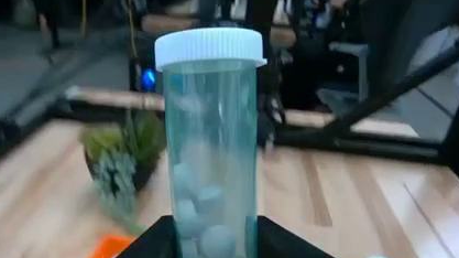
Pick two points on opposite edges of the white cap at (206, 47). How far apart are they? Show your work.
Physical size ≈ 2.5 cm
Opposite edges: (155, 50), (263, 45)
Size in pixels = √((263 - 155)² + (50 - 45)²) = 108 px
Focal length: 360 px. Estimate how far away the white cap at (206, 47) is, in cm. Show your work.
Distance from the camera = focal length × physical size / size in pixels = 360 × 2.5 / 108 = 8.3 cm
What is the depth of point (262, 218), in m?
0.10
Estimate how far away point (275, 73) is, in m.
0.57
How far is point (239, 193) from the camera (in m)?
0.09
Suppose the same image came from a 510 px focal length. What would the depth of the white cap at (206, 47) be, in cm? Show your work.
Distance from the camera = focal length × physical size / size in pixels = 510 × 2.5 / 108 = 11.8 cm
